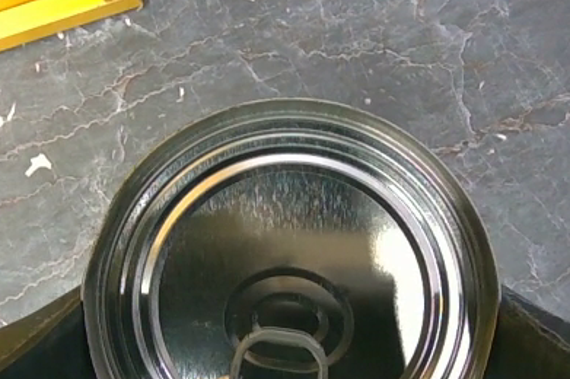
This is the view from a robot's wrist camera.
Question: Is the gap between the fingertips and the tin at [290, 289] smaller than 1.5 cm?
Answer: No.

